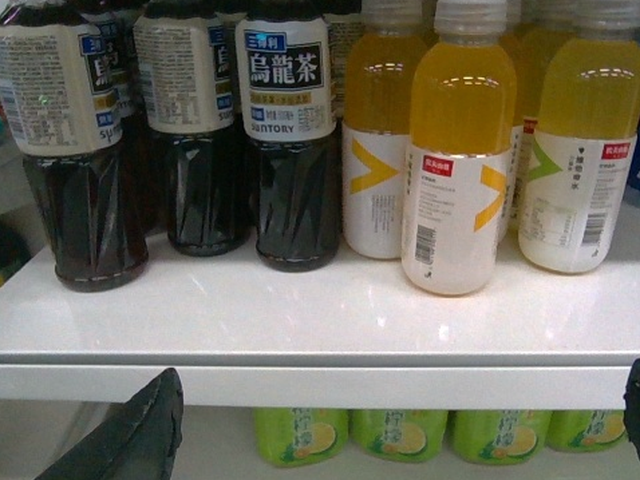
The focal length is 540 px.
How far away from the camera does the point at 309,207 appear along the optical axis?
38.5 cm

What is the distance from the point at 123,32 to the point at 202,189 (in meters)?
0.133

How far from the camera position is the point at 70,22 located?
326 millimetres

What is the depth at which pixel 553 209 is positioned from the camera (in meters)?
0.368

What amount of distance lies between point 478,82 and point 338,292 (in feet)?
0.548

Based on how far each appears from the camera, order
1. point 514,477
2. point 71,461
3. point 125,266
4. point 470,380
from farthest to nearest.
point 514,477 > point 125,266 > point 470,380 > point 71,461

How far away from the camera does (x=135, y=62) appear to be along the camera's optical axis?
404mm

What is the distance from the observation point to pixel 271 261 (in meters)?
0.405

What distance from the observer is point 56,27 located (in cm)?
32.0

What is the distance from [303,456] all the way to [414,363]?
28.0 cm

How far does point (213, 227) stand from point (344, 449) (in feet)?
0.983

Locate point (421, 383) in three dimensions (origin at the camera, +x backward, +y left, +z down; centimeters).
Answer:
(-31.8, -6.1, 8.7)

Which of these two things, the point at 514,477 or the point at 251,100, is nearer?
the point at 251,100

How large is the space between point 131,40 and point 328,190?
0.192 m

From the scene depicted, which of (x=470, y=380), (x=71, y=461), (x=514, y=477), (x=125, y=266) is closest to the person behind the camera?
(x=71, y=461)

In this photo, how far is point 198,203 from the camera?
0.408 metres

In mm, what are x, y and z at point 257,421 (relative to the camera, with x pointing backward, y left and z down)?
(-536, 62, 183)

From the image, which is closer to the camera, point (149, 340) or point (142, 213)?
point (149, 340)

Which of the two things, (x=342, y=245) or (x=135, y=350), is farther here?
(x=342, y=245)

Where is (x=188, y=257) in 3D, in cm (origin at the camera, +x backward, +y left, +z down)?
(-43.1, 10.4, 1.4)

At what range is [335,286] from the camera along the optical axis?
1.266ft

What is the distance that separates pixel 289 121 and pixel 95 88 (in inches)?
4.72

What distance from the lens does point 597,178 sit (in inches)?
13.72
